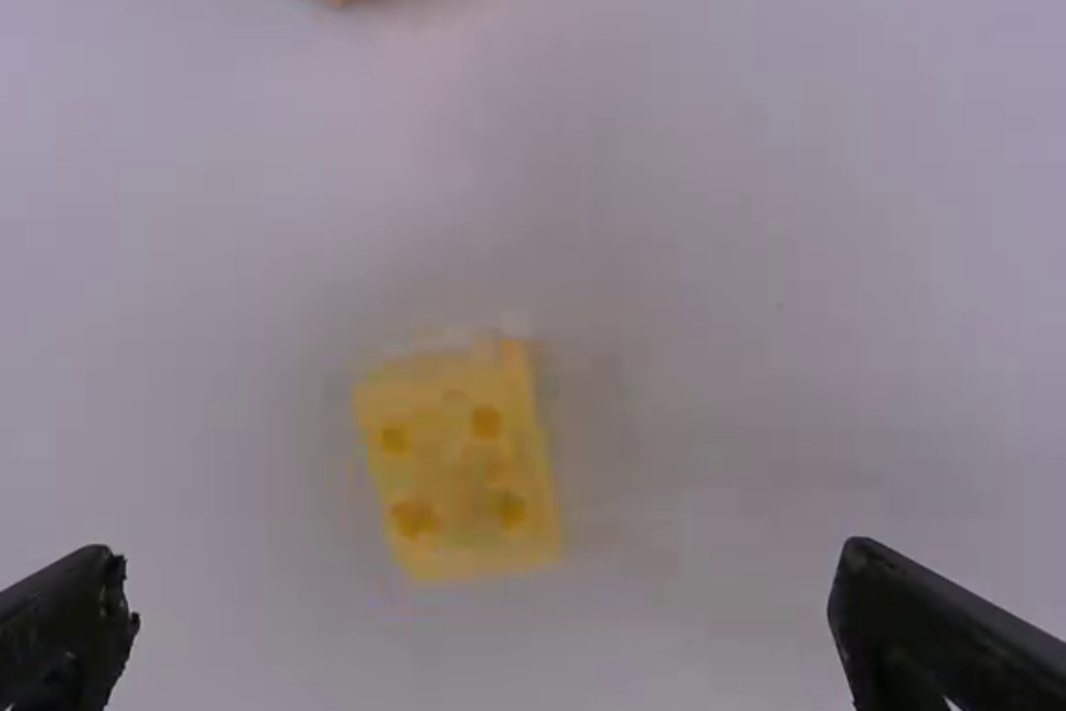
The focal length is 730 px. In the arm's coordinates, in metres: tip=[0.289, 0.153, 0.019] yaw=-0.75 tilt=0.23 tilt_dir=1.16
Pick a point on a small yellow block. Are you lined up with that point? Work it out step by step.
Small yellow block: at (455, 459)
Spot straight below the gripper: (495, 468)
Offset right in the picture ≈ -0.007 m
Offset up in the picture ≈ 0.000 m
Picture right, in the arm's axes = (cos(yaw), sin(yaw)) = (cos(-0.75), sin(-0.75)) = (0.732, -0.682)
Picture up, in the arm's axes = (-sin(yaw), cos(yaw)) = (0.682, 0.732)
Move = offset right × picture right + offset up × picture up = -0.007 × (0.732, -0.682) + 0.000 × (0.682, 0.732) = (-0.005, 0.005) m
Target = tip + move = (0.289, 0.153) + (-0.005, 0.005) = (0.284, 0.158) m
Length of the move = √((-0.005)² + 0.005²) = 0.007 m
Lined up (within 0.02 m)? 0.007 < 0.02, so yes
